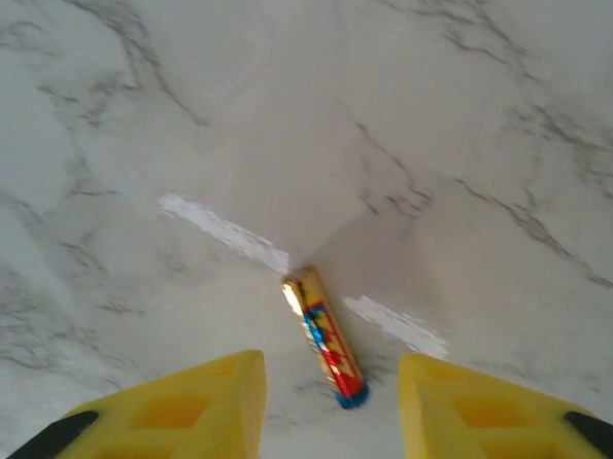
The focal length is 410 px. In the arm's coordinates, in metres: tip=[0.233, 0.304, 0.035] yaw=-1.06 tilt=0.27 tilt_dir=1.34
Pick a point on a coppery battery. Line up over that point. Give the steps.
Coppery battery: at (327, 338)
Where the gripper would land: (346, 330)
Error right in the picture ≈ -0.005 m
Error up in the picture ≈ -0.001 m
Picture right, in the arm's axes = (cos(yaw), sin(yaw)) = (cos(-1.06), sin(-1.06)) = (0.489, -0.872)
Picture up, in the arm's axes = (-sin(yaw), cos(yaw)) = (0.872, 0.489)
Move = error right · picture right + error up · picture up = -0.005 · (0.489, -0.872) + (-0.001) · (0.872, 0.489) = (-0.003, 0.004) m
Goal = tip + move = (0.233, 0.304) + (-0.003, 0.004) = (0.230, 0.308) m
Distance to move = √((-0.003)² + 0.004²) = 0.005 m
Lined up before the move (within 0.02 m)? 0.005 < 0.02, so yes
